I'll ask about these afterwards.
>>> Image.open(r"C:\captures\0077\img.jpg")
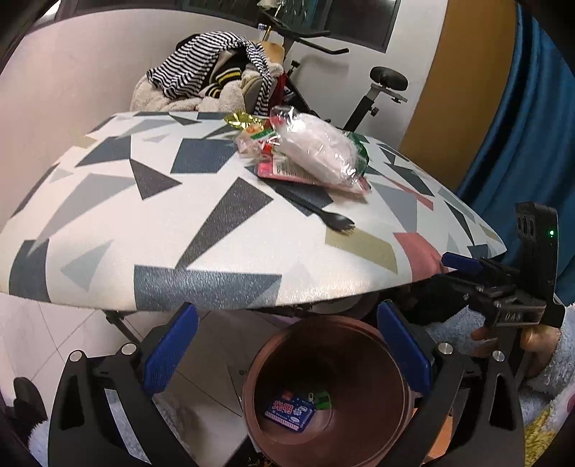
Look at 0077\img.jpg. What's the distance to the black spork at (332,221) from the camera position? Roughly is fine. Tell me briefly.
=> Roughly 24 centimeters.
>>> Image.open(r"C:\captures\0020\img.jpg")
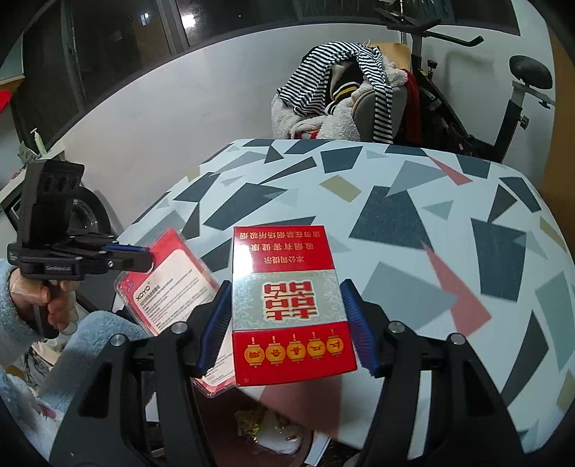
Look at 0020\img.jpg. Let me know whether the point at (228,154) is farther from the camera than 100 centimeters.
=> nope
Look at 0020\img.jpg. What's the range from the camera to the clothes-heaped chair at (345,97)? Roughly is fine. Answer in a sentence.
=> The depth is 67 centimeters.
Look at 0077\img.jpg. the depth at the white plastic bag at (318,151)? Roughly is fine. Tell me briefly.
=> 25 centimeters from the camera.
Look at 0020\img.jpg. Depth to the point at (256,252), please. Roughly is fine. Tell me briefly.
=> Around 12 centimeters.
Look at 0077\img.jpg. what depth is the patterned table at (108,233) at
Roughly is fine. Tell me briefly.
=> Roughly 16 centimeters.
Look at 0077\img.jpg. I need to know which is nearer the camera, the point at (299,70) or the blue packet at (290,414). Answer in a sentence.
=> Pretty sure it's the blue packet at (290,414).
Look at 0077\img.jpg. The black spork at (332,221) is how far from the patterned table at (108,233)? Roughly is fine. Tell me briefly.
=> Roughly 23 centimeters in a straight line.
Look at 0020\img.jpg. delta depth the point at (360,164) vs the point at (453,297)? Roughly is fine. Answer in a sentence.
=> The point at (360,164) is 26 centimeters farther back.
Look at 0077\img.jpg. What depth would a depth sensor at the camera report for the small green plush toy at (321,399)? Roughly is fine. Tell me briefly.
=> 42 centimeters, roughly.
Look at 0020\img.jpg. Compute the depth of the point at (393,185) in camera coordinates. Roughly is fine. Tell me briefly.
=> Close to 36 centimeters.
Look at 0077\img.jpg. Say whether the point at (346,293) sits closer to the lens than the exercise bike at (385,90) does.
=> yep
